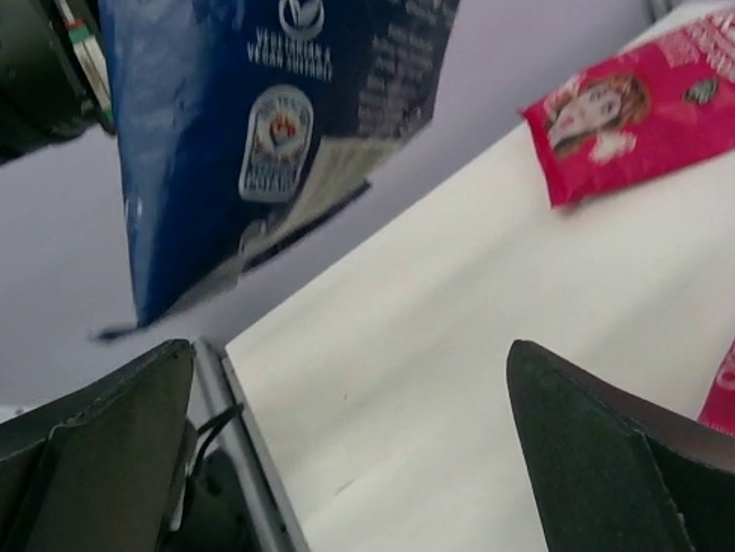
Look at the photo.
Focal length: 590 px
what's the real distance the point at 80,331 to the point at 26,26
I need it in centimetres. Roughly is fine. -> approximately 51 cm
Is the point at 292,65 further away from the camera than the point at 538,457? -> nope
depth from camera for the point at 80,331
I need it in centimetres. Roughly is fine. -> approximately 64 cm
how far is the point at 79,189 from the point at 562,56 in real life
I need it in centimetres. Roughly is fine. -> approximately 60 cm
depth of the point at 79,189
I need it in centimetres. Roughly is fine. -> approximately 58 cm
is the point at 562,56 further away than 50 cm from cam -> yep
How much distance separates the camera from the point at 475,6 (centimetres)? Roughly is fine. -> approximately 68 cm
